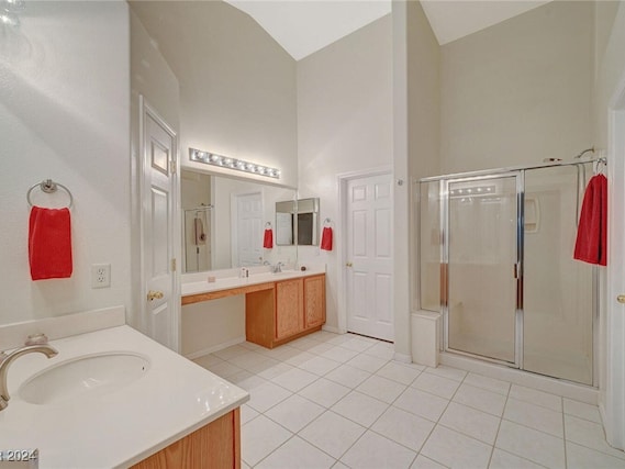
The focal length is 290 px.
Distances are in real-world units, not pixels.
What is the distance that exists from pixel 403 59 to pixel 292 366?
3.21 metres

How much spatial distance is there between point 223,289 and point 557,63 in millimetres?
4011

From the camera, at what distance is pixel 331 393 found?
2326 mm

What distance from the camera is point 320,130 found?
391 centimetres

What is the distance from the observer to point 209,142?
3.08m

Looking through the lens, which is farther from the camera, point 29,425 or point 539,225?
point 539,225

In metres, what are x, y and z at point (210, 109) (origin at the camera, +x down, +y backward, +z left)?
(-1.33, -3.09, 1.08)

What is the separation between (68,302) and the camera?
144 cm

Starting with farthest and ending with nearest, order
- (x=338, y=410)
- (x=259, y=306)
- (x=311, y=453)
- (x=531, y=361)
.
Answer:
(x=259, y=306), (x=531, y=361), (x=338, y=410), (x=311, y=453)

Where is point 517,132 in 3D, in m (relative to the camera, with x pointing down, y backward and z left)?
(-1.11, -2.99, -2.23)

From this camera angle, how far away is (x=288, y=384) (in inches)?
97.6

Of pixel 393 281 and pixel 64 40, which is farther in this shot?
pixel 393 281

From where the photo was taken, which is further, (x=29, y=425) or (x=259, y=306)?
(x=259, y=306)

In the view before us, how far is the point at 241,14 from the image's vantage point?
3.37 metres

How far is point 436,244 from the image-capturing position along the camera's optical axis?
3.21 meters

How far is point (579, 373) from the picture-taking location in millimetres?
2278

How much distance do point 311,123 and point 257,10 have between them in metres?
1.39

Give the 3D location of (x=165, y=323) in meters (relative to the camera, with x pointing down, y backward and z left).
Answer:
(0.65, -2.13, 1.07)

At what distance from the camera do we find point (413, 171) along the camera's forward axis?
290cm

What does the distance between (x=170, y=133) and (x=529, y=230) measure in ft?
11.4

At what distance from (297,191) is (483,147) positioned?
242 centimetres

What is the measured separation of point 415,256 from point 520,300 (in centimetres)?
105

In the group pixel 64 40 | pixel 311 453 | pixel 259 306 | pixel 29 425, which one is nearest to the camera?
pixel 29 425
